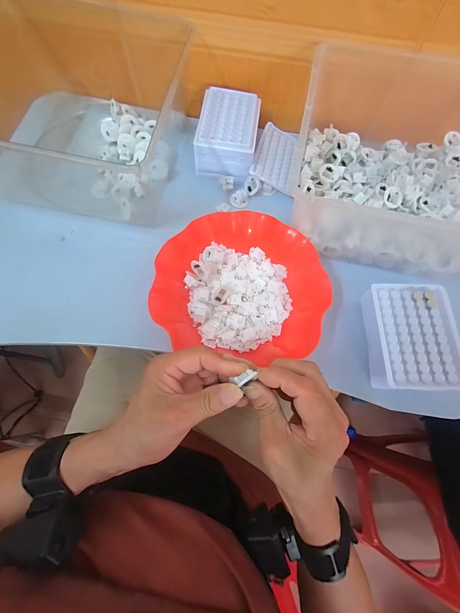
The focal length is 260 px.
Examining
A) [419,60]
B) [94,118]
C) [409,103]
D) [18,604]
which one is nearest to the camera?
[18,604]

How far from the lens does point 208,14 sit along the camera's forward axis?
0.38 meters

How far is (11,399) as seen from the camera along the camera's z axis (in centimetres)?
100.9

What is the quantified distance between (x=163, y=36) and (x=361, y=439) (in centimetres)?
115.0

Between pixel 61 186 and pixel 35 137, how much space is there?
0.404 ft

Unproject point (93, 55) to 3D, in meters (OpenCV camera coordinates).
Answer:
(-0.239, -0.439, 0.456)

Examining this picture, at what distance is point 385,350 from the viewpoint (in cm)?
31.1

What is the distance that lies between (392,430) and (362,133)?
106.3 cm

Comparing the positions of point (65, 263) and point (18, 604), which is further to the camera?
point (65, 263)

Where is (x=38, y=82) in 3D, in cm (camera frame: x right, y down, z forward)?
(-36.9, -43.2, 50.3)

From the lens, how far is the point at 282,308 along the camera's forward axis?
1.229ft

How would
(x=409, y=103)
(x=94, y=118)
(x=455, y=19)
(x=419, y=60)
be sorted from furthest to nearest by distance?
(x=94, y=118)
(x=409, y=103)
(x=419, y=60)
(x=455, y=19)

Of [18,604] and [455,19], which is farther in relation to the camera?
[455,19]

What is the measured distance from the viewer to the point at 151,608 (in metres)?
0.21

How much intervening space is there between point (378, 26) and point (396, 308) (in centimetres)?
39.7

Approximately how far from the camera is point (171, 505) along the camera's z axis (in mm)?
276

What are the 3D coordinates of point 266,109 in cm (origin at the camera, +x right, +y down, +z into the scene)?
(6.7, -36.6, 48.3)

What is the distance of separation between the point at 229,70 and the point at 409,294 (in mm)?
459

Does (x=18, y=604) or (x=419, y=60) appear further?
(x=419, y=60)

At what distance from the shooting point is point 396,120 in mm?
465

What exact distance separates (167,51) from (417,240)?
50.0cm

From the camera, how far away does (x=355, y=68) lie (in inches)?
16.29

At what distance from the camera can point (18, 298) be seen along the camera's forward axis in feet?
1.26
